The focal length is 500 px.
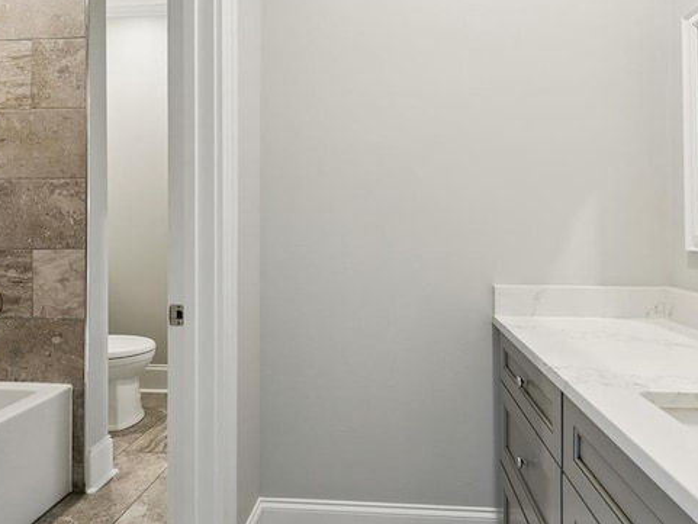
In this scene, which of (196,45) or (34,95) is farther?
(34,95)

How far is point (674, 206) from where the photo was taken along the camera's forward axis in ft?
5.45

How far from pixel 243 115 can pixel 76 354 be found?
1297mm

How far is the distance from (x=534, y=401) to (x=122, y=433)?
229cm

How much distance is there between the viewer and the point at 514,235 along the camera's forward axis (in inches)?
67.8

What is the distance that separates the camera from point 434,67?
67.4 inches

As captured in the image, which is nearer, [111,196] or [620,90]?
[620,90]

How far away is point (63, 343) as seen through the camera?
2.08 metres

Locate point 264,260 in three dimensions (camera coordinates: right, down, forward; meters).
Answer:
(-0.30, -0.01, 1.78)

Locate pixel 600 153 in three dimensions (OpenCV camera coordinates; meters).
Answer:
(0.87, -0.38, 1.69)

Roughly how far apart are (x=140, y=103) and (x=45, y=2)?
49.2 inches

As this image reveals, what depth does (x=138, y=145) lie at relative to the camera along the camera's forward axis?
326 cm

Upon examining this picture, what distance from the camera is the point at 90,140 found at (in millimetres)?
2034

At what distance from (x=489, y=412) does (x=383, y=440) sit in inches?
15.1

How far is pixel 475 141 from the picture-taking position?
5.63ft

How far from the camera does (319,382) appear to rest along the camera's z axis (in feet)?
5.84

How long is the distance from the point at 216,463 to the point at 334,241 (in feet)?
2.64

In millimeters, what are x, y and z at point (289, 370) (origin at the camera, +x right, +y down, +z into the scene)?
(-212, 387, 1786)

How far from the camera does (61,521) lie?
1899 millimetres

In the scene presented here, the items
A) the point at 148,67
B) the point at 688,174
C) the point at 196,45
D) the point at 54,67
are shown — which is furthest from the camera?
the point at 148,67

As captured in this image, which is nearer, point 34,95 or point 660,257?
point 660,257

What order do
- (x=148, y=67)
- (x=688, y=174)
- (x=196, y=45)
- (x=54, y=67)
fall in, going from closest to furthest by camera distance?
1. (x=196, y=45)
2. (x=688, y=174)
3. (x=54, y=67)
4. (x=148, y=67)

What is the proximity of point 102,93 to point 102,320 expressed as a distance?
3.14 ft
